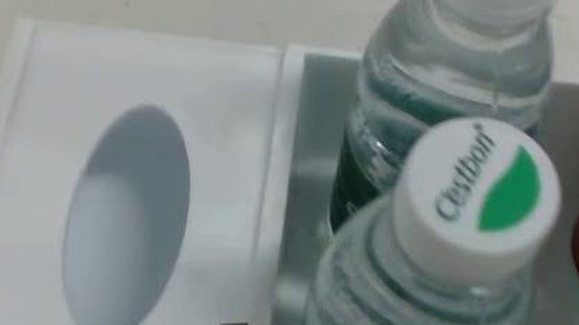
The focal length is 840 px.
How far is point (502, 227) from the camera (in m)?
0.162
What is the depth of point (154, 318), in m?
0.270
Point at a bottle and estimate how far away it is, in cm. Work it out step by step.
Position in the image: (420, 297)
Endpoints: (320, 261), (525, 321)
Apparent size = √((525 - 320)² + (321 - 261)²) = 214 px
Actual size ≈ 5.2 cm
Distance from the camera = focal length · actual size / apparent size = 840 · 5.2 / 214 = 20.4 cm
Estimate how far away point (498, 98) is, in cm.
22.7
